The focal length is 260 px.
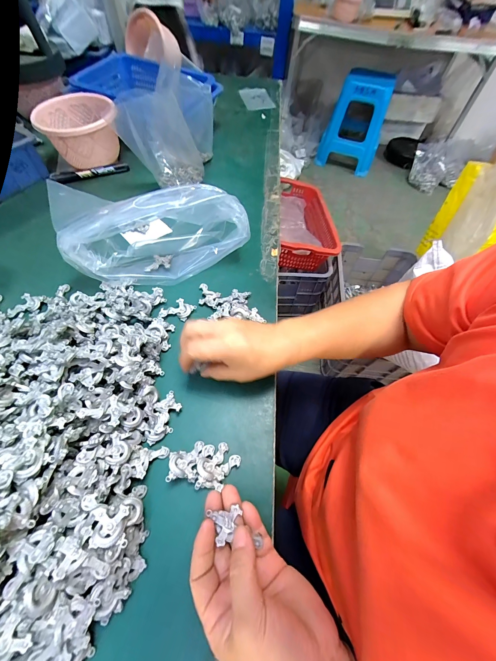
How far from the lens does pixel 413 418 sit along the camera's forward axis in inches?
7.76

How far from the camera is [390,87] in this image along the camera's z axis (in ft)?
3.876

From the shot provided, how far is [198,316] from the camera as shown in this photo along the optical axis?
1.270ft

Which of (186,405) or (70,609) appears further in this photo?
(186,405)

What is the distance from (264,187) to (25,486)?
22.69 inches

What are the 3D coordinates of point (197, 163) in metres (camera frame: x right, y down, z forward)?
(-0.098, -0.325, 0.513)

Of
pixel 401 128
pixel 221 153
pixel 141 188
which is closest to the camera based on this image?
pixel 141 188

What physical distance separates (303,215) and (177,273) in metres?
0.926

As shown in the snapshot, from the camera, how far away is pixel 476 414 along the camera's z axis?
160 mm

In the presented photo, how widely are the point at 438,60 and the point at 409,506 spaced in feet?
5.862

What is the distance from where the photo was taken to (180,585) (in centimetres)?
24.0

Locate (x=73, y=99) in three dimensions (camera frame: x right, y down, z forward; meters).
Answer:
(-0.346, -0.460, 0.526)

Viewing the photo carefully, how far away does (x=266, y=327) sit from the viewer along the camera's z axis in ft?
0.989

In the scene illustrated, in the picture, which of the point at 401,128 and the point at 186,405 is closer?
the point at 186,405

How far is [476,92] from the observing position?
3.861 feet

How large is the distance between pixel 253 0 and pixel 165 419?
2.036 metres

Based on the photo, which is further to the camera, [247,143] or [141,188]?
[247,143]

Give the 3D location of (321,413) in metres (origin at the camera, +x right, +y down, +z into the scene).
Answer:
(0.122, 0.139, 0.440)

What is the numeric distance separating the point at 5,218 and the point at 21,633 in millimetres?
581

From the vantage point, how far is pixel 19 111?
0.600m

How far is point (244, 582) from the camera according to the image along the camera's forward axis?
184 millimetres

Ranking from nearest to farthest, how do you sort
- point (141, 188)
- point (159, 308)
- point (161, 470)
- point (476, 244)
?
point (161, 470) < point (159, 308) < point (141, 188) < point (476, 244)

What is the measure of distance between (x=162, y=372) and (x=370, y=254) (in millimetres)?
1357
